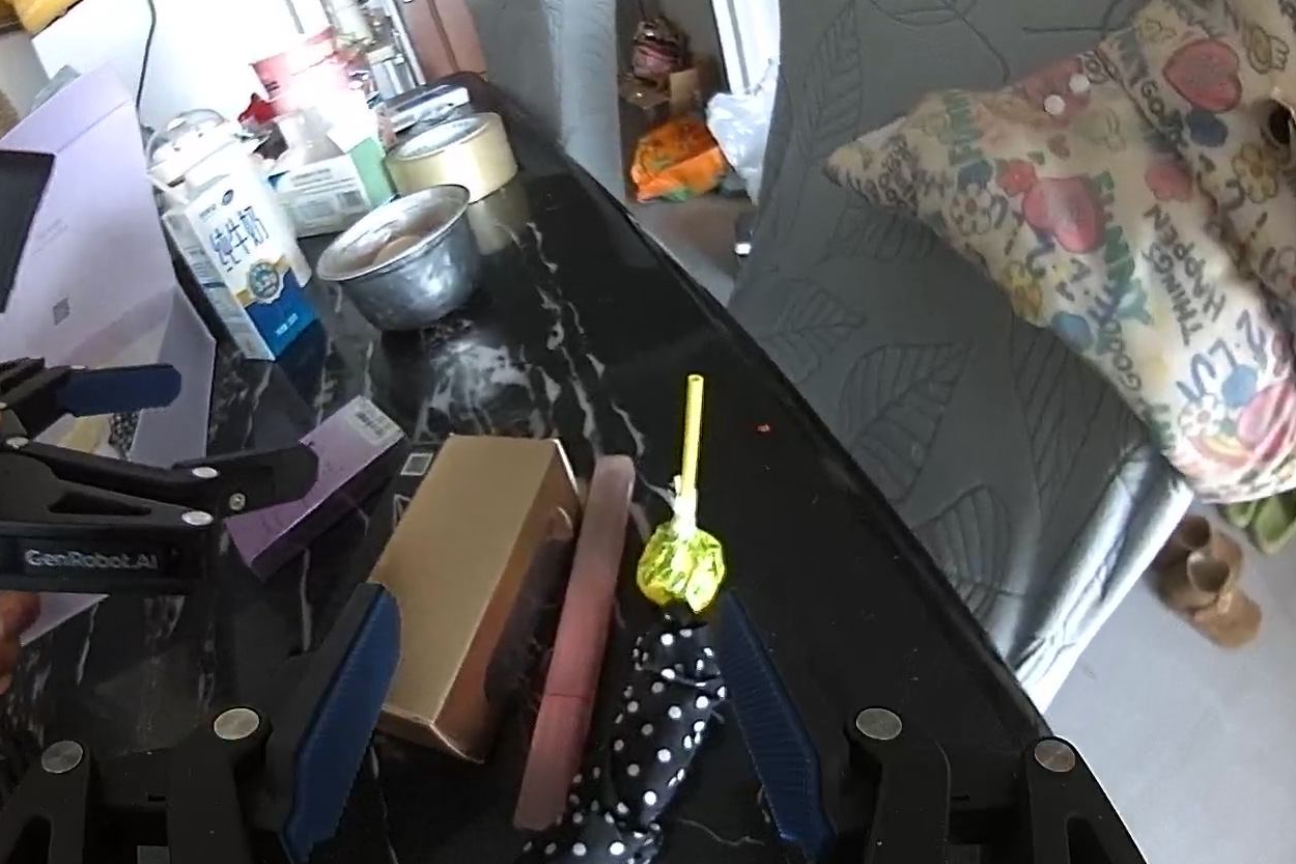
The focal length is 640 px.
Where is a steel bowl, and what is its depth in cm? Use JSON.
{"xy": [406, 262], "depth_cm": 31.5}
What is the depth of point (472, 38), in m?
3.350
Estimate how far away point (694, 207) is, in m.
1.856
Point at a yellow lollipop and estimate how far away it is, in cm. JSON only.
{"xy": [683, 562], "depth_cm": 17.7}
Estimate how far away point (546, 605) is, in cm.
20.2
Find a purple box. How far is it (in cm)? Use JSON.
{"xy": [355, 445], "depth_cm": 27.5}
